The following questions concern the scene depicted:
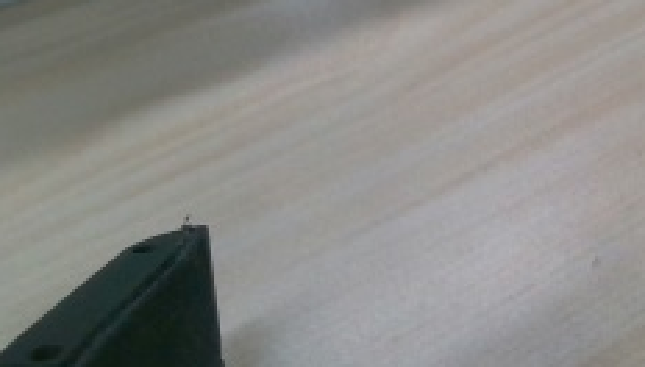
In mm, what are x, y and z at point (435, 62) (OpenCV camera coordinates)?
(28, -30, 149)

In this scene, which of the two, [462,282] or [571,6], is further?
[571,6]

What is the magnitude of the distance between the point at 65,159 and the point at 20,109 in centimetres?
1.8

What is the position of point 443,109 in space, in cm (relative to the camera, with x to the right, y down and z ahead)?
(2.9, -1.7, 14.1)

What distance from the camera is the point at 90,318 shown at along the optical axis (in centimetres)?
7.1

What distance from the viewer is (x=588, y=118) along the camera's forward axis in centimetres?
13.9

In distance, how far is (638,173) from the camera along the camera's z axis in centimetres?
13.0

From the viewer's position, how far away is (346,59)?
0.494 ft

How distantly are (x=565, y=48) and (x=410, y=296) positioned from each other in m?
0.080

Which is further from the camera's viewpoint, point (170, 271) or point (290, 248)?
point (290, 248)

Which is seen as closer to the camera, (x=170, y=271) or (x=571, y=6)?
(x=170, y=271)

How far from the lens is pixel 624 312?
0.114m

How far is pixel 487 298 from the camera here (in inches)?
4.60

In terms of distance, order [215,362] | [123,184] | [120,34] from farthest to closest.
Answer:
1. [120,34]
2. [123,184]
3. [215,362]

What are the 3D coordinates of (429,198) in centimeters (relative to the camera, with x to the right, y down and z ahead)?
(2.3, 0.3, 12.9)

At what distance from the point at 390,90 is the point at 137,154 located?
0.059 meters

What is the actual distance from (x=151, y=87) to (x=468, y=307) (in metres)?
0.088

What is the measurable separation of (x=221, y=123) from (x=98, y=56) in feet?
0.118

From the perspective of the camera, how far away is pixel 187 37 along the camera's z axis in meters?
0.156

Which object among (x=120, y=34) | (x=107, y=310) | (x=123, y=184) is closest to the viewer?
(x=107, y=310)

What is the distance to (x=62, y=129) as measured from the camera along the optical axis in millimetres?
143

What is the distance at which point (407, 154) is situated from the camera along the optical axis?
136 millimetres
